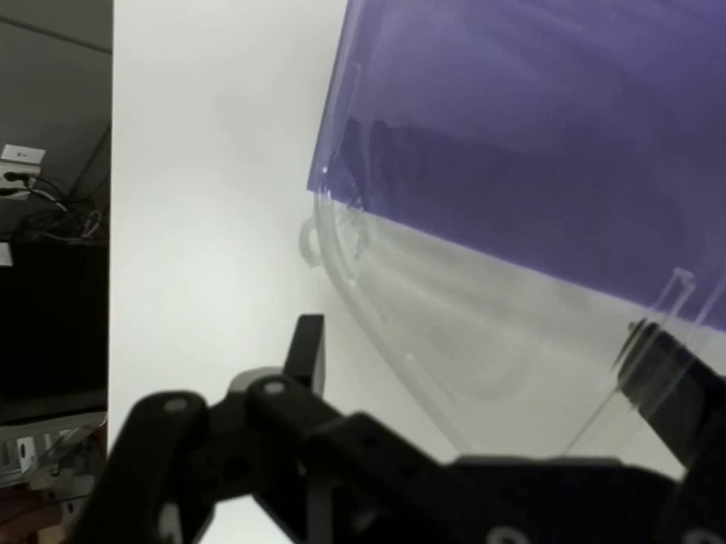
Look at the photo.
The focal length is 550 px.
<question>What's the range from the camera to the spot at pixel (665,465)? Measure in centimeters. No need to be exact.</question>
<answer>18 cm from the camera.</answer>
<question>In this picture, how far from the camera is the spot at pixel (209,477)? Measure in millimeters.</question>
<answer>Maybe 112 mm.</answer>
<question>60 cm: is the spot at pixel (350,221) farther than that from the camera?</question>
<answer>Nope</answer>
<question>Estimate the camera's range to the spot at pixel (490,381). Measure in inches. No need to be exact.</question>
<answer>Close to 9 in.</answer>
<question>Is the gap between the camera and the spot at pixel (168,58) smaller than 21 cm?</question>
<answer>Nope</answer>
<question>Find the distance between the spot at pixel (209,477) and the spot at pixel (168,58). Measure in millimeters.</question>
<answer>Best guess: 345 mm.</answer>
